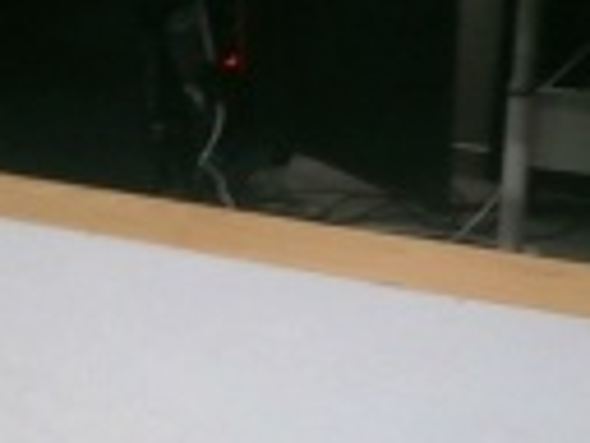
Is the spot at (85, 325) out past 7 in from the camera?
yes

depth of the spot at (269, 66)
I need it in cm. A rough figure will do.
I'd estimate 201 cm.

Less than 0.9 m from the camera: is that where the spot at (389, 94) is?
no

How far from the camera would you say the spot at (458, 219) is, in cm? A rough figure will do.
Roughly 187 cm.

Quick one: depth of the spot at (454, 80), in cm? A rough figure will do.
177 cm or so.

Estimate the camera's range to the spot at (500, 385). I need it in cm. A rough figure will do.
Somewhere near 40 cm.

